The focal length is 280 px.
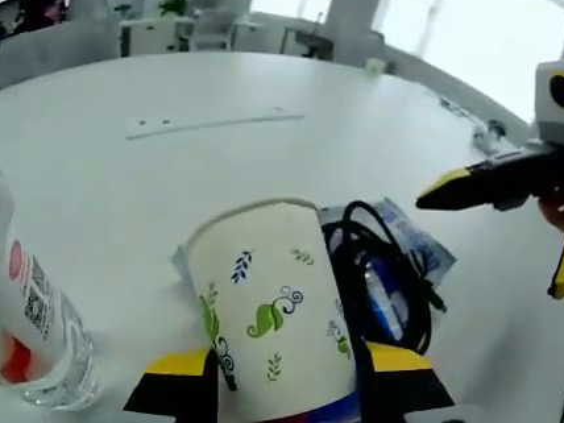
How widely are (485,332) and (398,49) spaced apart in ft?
8.80

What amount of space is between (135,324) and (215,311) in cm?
8.7

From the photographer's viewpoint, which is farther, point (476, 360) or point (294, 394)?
point (476, 360)

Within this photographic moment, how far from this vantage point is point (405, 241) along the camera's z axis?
0.783ft

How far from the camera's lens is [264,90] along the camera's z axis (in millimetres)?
543

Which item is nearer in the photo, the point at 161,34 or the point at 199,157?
the point at 199,157

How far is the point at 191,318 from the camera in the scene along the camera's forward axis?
160mm

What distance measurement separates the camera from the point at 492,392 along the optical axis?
5.70 inches

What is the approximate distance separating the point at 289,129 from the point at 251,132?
6.3 centimetres

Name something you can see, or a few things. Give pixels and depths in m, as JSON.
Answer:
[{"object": "paper cup", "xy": [265, 302], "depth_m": 0.092}]

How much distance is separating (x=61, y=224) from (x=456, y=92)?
254.5 cm

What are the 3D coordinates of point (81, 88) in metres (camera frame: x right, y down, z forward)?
(-0.416, -0.266, 0.432)

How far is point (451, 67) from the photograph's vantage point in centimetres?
182.5

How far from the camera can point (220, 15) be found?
2.40 metres

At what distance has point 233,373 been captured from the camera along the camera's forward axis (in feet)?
0.29

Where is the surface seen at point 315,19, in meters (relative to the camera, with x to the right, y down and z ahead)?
(0.391, -2.226, 2.659)

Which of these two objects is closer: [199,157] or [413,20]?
[199,157]

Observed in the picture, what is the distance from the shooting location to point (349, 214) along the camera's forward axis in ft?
0.62
